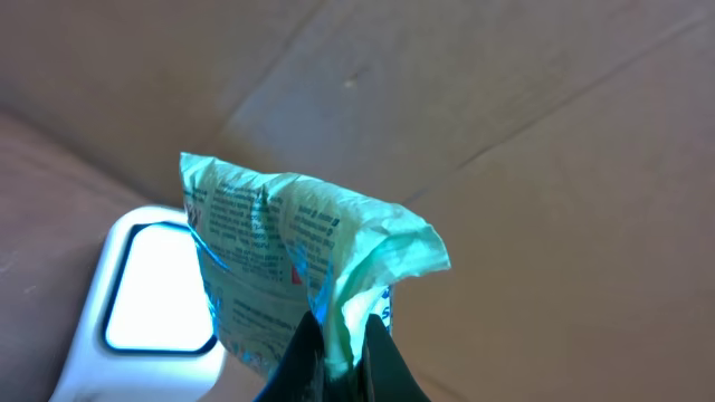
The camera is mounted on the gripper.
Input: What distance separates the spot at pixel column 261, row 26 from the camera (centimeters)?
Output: 22.5 cm
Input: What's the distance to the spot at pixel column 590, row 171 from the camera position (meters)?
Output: 0.242 m
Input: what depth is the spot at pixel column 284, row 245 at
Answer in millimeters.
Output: 108 mm
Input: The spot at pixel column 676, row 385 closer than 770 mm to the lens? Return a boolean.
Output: true
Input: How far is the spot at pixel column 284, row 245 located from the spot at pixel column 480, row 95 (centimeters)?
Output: 17.2 cm
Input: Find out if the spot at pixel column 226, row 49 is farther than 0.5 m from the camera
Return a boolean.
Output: false
